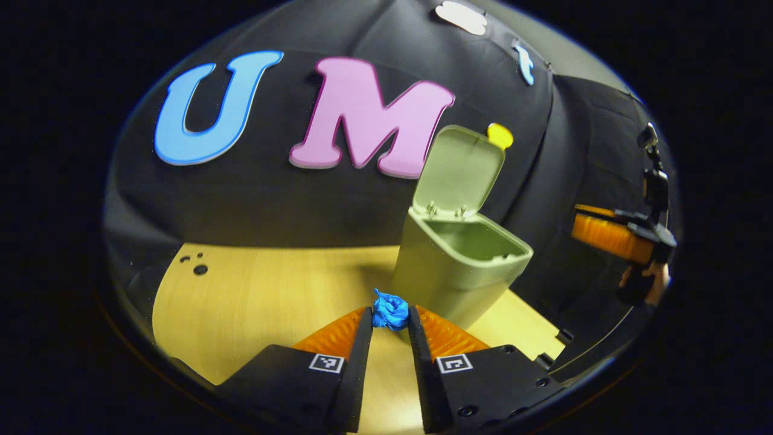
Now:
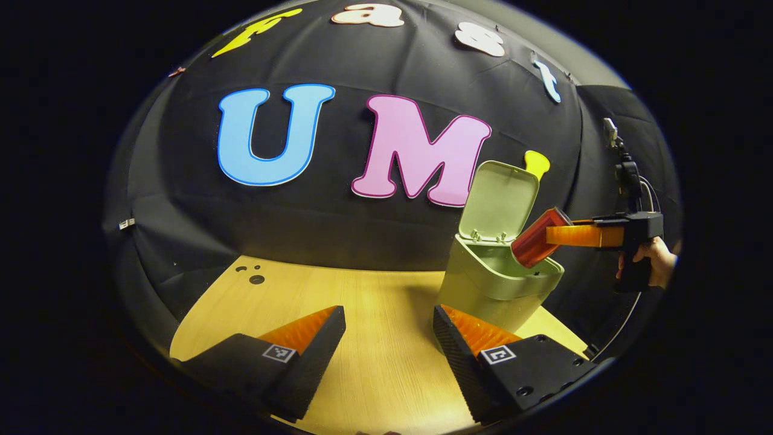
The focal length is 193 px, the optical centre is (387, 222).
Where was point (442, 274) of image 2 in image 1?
[396, 250]
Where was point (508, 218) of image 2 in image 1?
[469, 191]
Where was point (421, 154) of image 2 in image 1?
[372, 119]
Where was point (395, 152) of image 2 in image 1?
[342, 116]
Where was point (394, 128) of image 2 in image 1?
[342, 91]
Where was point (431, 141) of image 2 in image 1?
[385, 106]
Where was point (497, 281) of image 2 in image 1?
[462, 269]
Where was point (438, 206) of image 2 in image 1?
[389, 177]
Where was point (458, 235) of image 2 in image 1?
[412, 210]
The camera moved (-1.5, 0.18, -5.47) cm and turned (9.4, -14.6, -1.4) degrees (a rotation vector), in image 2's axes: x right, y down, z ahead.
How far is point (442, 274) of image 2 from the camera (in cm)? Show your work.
Same point in image 1: (396, 250)
Lens distortion: too large to triangulate
Depth by eye ≈ 69.8 cm
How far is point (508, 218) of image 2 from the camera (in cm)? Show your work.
Same point in image 1: (469, 191)
Lens distortion: too large to triangulate
Depth by eye ≈ 39.1 cm
